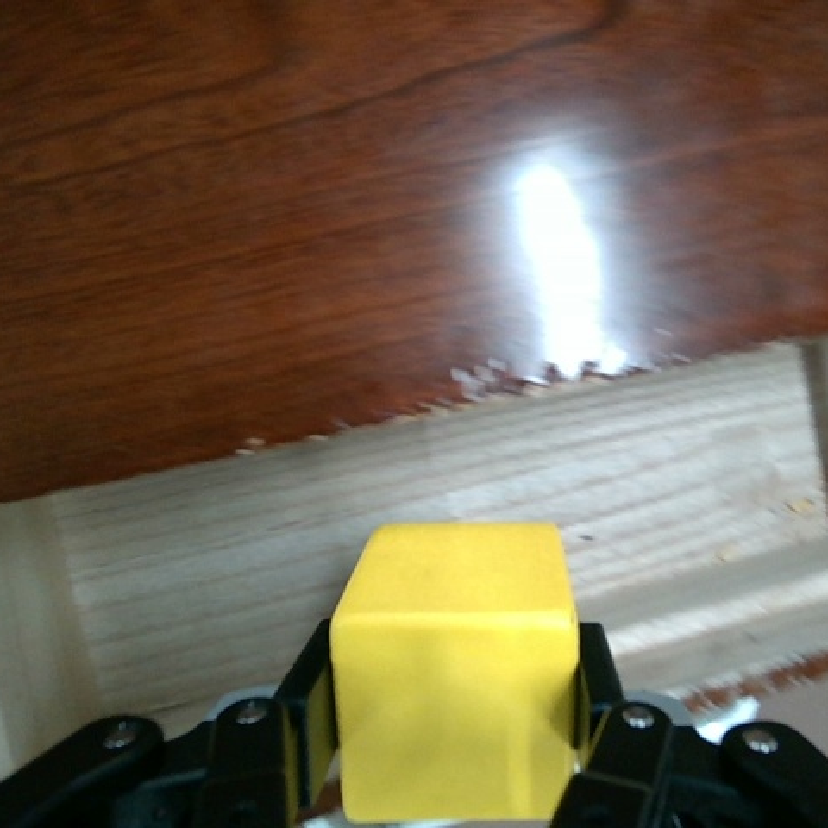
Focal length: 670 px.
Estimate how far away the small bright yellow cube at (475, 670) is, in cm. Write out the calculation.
True size: about 5.1 cm
Edge pixels: (331, 675), (586, 667)
Size in the image = sqrt((586 - 331)^2 + (675 - 667)^2) = 255 px
Depth = focal length * true size / size in the image = 670 * 5.1 / 255 = 13.4 cm
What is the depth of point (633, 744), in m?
0.108
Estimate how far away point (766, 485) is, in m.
0.274
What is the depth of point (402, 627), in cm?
13.3
